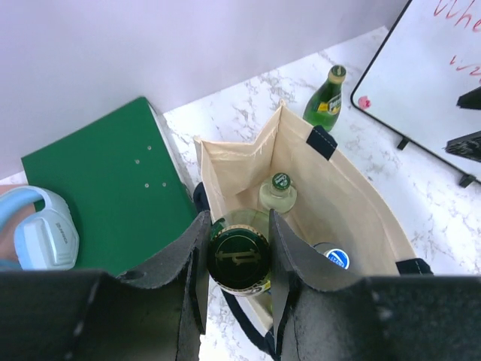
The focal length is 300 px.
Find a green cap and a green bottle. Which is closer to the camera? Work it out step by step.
Green cap: at (237, 257), depth ~ 11.9 cm
Green bottle: at (323, 108), depth ~ 54.6 cm
Comparison: 11.9 < 54.6
Closer to the camera: green cap
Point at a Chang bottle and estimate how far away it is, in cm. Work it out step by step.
Position in the image: (278, 195)
Opposite edges: (259, 193), (296, 193)
Size in the image = 296 - 259 = 37 px
Physical size ~ 6.0 cm
Depth = focal length * physical size / size in the image = 300 * 6.0 / 37 = 48.6 cm
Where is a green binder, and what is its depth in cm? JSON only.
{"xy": [113, 169], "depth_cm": 56.6}
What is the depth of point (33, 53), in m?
0.432
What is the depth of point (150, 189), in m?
0.544
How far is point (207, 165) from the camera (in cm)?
37.0
